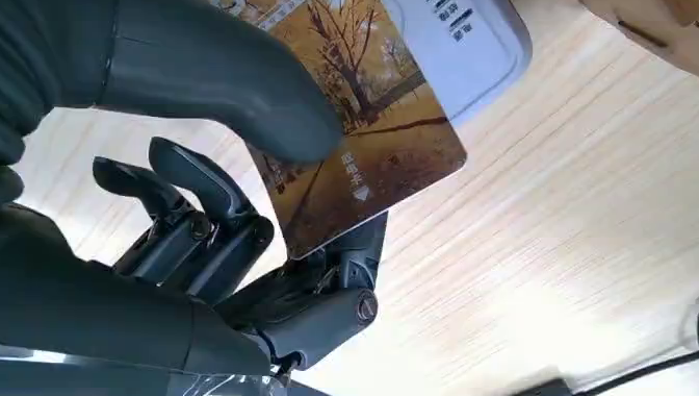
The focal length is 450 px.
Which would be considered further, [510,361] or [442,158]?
[510,361]

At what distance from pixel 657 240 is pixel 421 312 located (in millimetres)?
136

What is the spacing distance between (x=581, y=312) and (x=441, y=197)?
0.486 feet

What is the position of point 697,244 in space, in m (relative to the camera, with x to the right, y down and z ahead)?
(0.197, 0.026, 0.260)

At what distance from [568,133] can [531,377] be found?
0.702 feet

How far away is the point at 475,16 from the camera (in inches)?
5.64

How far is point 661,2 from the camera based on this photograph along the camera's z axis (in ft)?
0.338

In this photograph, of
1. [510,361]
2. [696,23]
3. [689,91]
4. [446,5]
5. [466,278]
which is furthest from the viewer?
[510,361]

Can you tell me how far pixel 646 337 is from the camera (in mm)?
317

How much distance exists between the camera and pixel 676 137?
21.0cm

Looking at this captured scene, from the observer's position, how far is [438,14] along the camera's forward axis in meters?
0.143

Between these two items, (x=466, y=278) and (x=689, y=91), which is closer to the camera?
(x=689, y=91)

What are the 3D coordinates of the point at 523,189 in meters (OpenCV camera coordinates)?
(0.083, -0.004, 0.218)

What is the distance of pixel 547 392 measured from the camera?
1.115 ft

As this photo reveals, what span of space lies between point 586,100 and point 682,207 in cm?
10.0

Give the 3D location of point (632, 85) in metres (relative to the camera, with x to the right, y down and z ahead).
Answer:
(0.117, -0.046, 0.190)

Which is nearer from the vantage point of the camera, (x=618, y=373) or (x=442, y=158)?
(x=442, y=158)

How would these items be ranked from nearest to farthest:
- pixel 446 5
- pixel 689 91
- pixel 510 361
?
pixel 446 5 → pixel 689 91 → pixel 510 361

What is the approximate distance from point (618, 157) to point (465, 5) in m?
0.121

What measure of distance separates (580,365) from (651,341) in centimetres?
5.0

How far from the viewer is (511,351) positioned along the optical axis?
0.310m

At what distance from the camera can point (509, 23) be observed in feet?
0.469

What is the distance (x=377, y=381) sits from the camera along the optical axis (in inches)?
12.48
